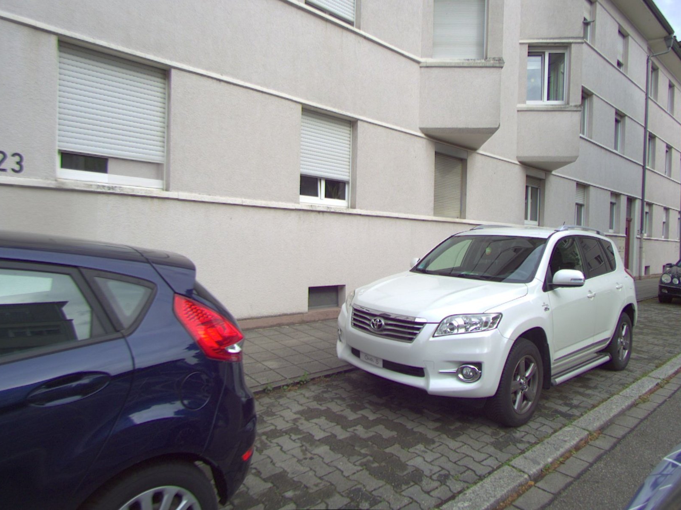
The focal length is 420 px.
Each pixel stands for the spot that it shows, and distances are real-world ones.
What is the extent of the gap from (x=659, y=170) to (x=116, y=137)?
896 inches

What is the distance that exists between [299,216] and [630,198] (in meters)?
16.7

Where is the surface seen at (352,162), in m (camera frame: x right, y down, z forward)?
(0.21, -1.58, 7.52)

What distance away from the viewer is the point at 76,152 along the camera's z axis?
4.79 meters

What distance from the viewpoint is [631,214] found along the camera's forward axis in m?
18.0

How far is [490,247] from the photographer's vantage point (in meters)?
4.86

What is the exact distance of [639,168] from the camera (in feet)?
57.6

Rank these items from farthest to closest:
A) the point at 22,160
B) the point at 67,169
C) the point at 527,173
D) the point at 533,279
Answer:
the point at 527,173
the point at 67,169
the point at 22,160
the point at 533,279

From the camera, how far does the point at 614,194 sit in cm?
1617

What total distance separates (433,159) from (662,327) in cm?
518

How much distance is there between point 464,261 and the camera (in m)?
5.68

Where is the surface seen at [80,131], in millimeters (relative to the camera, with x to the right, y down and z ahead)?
(-2994, -1374, 4821)

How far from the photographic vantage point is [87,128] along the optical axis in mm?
4841

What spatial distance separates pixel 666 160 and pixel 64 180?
2469cm

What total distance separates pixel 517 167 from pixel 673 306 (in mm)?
5091

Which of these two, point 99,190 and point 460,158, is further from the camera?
point 460,158

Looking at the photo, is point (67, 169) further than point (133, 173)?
No

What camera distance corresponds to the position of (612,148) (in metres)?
15.4

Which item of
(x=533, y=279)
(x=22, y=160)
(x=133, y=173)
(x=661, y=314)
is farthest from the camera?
(x=661, y=314)

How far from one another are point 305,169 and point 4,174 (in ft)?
12.8

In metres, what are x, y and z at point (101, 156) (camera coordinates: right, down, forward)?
(-2.82, -1.12, 4.95)

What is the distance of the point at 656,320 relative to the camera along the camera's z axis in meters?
8.48

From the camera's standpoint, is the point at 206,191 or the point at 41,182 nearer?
the point at 41,182
